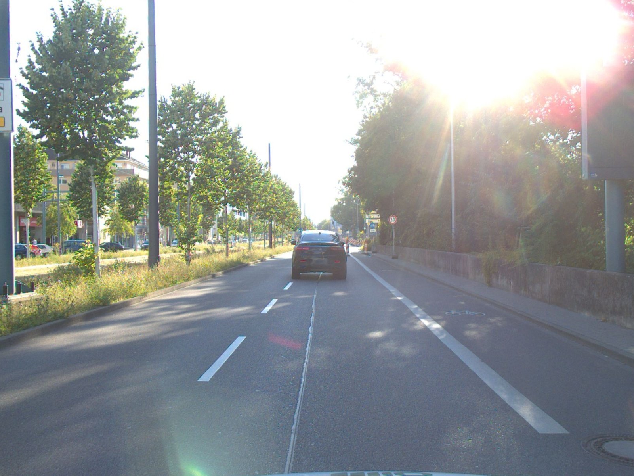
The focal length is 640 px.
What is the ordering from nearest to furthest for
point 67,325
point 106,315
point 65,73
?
point 67,325
point 106,315
point 65,73

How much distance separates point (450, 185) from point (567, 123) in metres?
15.3

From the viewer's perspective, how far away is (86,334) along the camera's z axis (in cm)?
1015

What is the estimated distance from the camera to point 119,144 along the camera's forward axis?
16.9 metres

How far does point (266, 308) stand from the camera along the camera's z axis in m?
13.6

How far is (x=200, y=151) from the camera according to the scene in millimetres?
26124

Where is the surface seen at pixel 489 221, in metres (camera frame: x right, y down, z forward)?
(7.32, -0.68, 26.84)

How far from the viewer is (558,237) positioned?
19.1 meters

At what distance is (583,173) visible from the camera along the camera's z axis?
1372cm

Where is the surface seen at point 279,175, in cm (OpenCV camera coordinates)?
(-388, -617, 6678)

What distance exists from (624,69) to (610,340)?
4.92 meters

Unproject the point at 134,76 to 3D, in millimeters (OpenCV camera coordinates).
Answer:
(-4605, -3894, 16436)

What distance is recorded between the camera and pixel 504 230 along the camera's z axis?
21189 mm

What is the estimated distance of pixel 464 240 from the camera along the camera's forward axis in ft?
90.1

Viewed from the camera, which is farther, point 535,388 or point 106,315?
point 106,315

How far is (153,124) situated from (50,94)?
17.0 ft

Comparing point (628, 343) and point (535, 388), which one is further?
point (628, 343)

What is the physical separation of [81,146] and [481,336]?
1064cm

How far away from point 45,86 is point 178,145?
983 centimetres

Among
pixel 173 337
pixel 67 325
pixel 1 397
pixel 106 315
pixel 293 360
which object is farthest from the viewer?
pixel 106 315

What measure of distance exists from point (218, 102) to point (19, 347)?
1870 centimetres

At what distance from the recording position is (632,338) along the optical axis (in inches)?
340
